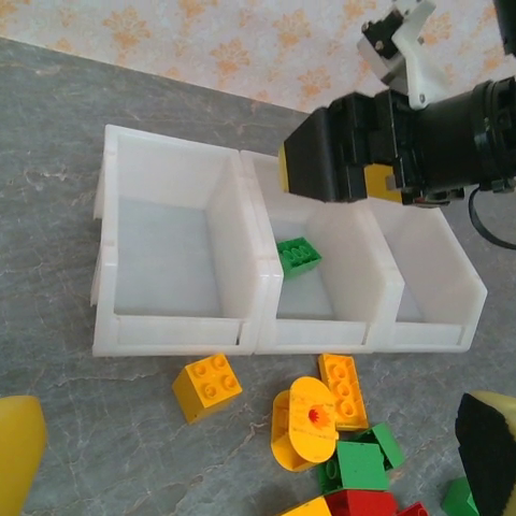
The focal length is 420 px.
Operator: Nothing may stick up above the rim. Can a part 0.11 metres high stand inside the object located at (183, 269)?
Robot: No.
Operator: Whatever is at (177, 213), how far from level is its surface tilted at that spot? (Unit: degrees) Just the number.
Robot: 4
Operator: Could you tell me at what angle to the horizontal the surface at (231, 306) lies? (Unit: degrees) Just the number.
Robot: 90
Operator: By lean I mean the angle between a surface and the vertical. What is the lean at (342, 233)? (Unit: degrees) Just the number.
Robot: 1
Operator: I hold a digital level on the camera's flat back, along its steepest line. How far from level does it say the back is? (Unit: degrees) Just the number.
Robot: 45
